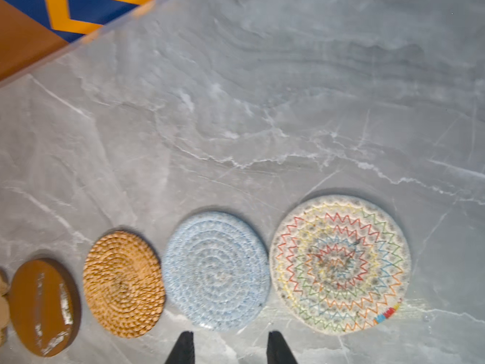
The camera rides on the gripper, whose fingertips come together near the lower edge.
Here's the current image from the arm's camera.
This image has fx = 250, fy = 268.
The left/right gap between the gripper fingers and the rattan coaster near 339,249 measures 9 cm right.
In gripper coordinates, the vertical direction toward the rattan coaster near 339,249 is down.
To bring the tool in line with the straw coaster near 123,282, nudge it left.
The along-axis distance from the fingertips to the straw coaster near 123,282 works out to 14 cm.
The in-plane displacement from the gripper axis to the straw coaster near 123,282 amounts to 12 cm left and 10 cm down.
